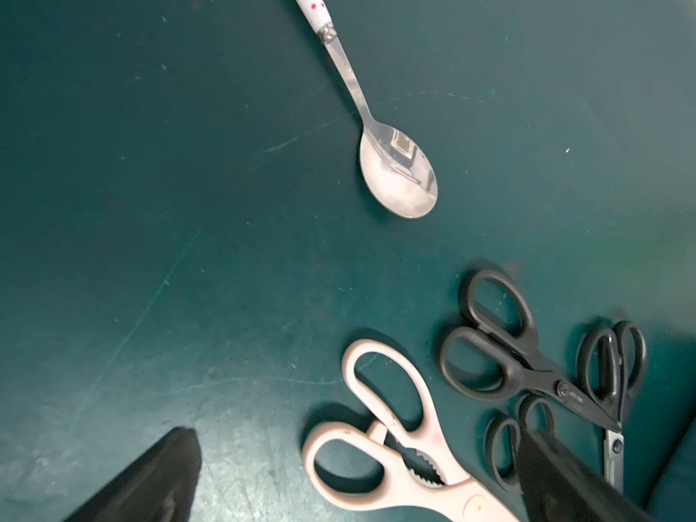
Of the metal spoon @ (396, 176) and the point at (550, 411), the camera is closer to the metal spoon @ (396, 176).
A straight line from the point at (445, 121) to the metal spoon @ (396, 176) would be 55 mm long.
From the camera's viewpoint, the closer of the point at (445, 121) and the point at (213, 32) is the point at (213, 32).
